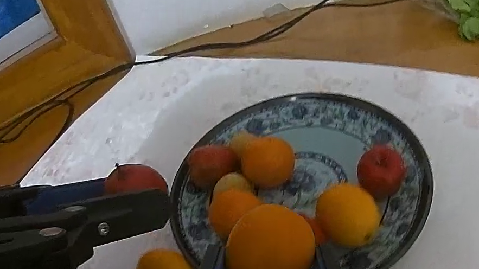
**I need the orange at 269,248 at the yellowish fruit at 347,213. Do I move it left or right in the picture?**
right

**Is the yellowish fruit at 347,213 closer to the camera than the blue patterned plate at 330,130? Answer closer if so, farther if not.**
closer

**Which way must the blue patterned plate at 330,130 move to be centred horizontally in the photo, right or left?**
left

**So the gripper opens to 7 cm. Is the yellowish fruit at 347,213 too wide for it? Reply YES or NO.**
NO

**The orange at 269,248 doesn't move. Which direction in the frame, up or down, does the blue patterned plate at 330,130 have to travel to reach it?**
down

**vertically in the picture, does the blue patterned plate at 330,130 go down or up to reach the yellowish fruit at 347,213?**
down

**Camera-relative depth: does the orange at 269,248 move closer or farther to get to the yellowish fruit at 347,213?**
farther

